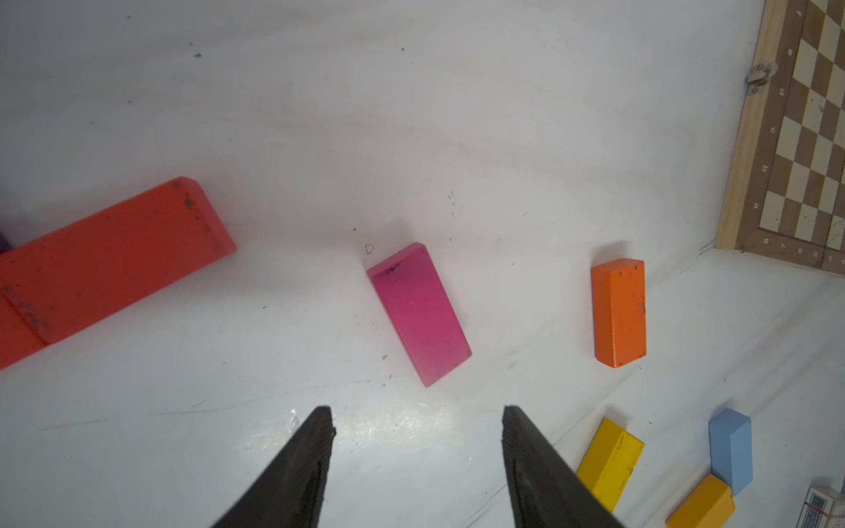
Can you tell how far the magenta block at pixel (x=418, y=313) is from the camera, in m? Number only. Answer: 0.137
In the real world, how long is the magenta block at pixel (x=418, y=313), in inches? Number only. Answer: 2.4
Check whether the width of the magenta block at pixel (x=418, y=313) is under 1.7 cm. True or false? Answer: False.
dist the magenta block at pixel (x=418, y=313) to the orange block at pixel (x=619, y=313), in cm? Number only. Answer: 13.2
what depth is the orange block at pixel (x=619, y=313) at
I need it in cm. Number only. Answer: 18.2
